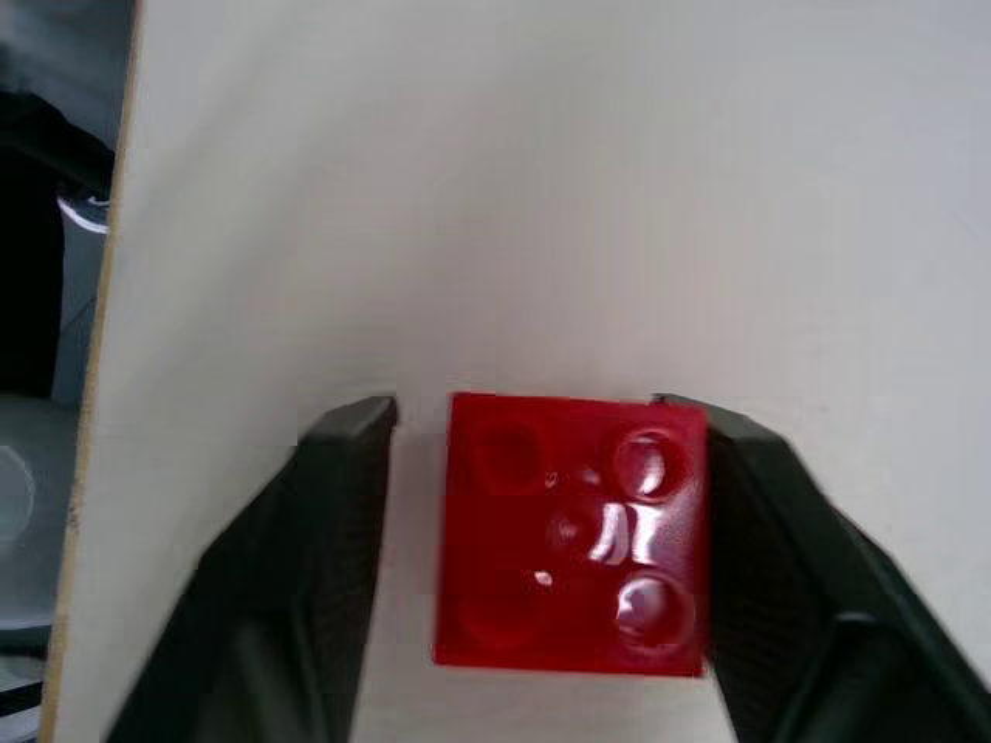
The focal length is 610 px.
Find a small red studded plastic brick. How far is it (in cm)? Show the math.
Position in the image: (576, 553)
Endpoints: (445, 528), (708, 542)
Size in the image = √((708 - 445)² + (542 - 528)²) = 263 px
Real size ≈ 3.4 cm
Distance from the camera = focal length × real size / size in the image = 610 × 3.4 / 263 = 7.9 cm
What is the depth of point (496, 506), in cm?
7.8
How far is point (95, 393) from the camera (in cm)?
11.0
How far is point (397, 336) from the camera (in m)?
0.115
